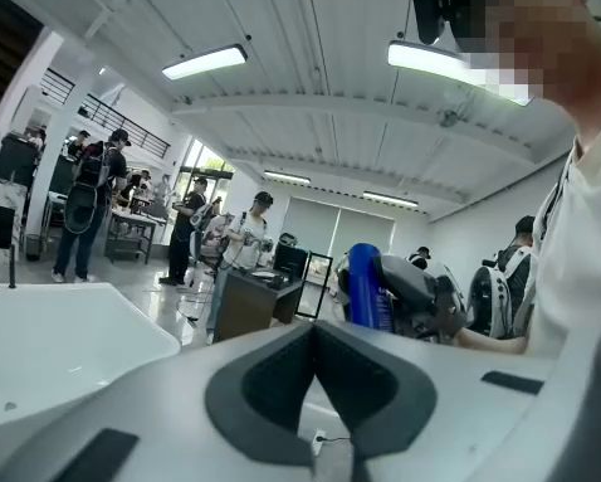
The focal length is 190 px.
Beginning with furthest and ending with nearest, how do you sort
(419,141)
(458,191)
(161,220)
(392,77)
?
(161,220)
(458,191)
(419,141)
(392,77)

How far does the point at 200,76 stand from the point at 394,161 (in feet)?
10.713

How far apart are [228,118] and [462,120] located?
138.65 inches

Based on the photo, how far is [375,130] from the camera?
224.8cm

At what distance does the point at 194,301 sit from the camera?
232.1 cm

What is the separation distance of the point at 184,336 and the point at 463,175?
173.66 inches

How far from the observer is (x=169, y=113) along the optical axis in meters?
2.576

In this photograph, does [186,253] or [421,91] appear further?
[186,253]

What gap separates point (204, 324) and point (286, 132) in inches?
121.28

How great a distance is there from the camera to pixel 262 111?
8.192 feet

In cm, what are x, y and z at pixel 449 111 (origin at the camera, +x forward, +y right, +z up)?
(117.5, 131.4, 113.3)

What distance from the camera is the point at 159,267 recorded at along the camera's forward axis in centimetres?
298.3

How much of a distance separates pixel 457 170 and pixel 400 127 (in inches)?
54.09

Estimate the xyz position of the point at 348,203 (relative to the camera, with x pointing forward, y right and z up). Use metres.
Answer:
(4.789, 1.264, 0.983)

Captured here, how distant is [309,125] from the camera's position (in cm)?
257.8

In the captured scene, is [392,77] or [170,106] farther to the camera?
[170,106]

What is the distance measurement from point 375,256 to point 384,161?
11.363ft

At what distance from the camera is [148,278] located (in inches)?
94.03

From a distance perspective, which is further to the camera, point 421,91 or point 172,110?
point 172,110

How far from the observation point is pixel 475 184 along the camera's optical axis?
8.262ft

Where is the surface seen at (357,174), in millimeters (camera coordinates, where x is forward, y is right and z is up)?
(3571, 1149, 1340)

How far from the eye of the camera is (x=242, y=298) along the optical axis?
57.05 inches

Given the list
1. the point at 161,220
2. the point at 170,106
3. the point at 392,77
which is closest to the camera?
the point at 392,77
